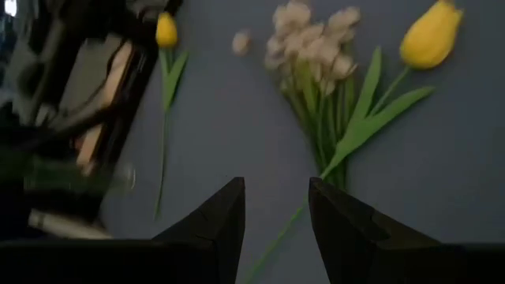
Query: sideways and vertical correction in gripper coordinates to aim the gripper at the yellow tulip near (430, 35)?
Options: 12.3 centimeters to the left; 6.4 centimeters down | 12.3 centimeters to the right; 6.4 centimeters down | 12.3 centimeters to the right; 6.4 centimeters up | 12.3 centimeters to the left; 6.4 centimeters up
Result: 12.3 centimeters to the right; 6.4 centimeters up
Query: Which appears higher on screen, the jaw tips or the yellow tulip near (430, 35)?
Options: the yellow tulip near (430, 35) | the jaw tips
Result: the yellow tulip near (430, 35)
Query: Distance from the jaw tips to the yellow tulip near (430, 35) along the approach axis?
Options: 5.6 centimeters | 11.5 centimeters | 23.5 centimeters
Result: 11.5 centimeters
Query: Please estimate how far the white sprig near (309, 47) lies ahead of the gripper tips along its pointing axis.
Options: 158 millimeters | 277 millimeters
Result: 158 millimeters
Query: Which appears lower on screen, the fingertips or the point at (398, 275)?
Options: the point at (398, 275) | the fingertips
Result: the point at (398, 275)
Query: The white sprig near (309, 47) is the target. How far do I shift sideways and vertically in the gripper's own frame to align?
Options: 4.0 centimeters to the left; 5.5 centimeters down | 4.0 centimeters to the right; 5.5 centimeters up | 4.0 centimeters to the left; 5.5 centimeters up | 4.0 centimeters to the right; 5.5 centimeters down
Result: 4.0 centimeters to the right; 5.5 centimeters up
